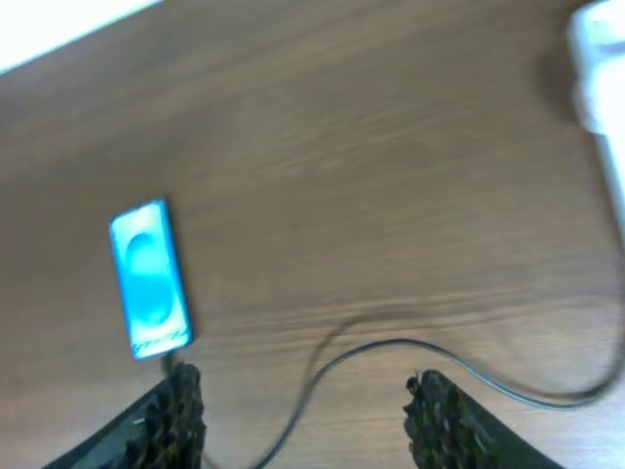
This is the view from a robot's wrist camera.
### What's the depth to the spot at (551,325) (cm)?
33.1

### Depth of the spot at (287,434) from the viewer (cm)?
38.9

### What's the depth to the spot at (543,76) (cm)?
35.2

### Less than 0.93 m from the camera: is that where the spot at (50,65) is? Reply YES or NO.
YES.

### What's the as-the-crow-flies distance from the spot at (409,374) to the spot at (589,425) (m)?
0.136

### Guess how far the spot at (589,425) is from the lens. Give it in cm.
31.6

